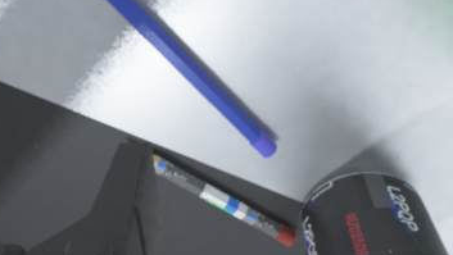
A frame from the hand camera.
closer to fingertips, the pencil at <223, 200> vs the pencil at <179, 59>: the pencil at <179, 59>
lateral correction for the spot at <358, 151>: right 5 centimeters
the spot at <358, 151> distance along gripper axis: 12 centimeters
